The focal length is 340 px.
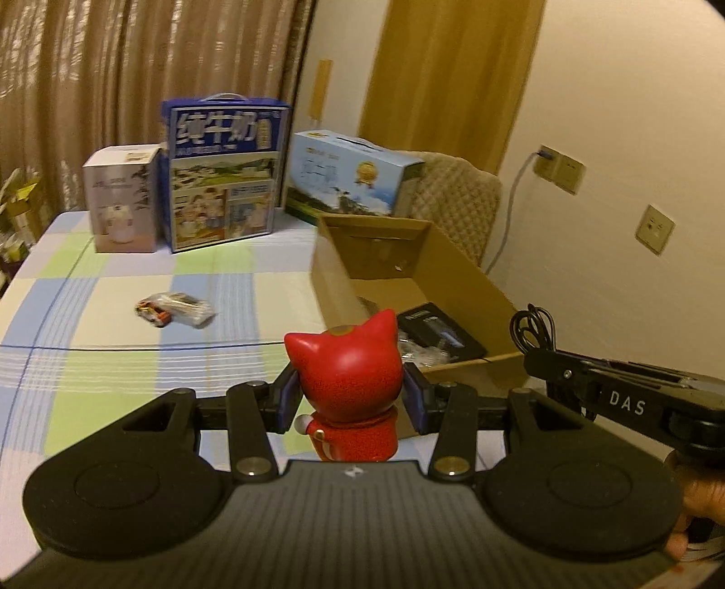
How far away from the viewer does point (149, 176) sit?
0.482m

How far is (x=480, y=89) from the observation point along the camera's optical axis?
0.800 m

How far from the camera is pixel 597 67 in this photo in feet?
1.888

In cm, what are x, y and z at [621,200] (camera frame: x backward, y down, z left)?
(-61.2, -21.3, -65.5)

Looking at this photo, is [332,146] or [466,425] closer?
[466,425]

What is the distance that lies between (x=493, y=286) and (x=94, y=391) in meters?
0.554

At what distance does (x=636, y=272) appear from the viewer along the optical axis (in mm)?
593

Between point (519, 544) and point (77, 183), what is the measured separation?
1.884 meters

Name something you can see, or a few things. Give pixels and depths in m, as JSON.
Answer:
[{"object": "small white box", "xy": [122, 199], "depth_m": 0.485}, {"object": "brown curtains", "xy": [136, 68], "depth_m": 1.010}, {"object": "light blue box", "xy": [349, 176], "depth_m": 0.686}, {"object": "tabletop", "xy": [113, 317], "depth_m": 0.420}, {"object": "blue milk carton box", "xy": [224, 167], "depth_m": 0.553}, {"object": "cardboard box", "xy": [457, 272], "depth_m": 0.535}]

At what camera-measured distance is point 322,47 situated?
1036 mm

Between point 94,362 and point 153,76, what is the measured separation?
1393 mm

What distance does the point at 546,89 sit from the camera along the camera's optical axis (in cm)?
75.7

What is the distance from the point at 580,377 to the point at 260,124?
1.969 feet

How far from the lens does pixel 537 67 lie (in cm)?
76.7

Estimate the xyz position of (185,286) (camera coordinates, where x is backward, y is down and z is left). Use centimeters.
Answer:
(-51.8, -0.1, 28.1)

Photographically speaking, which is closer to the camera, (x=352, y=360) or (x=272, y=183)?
(x=352, y=360)

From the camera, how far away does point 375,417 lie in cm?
13.3

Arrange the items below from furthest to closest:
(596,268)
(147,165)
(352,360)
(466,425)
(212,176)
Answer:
1. (596,268)
2. (212,176)
3. (147,165)
4. (352,360)
5. (466,425)
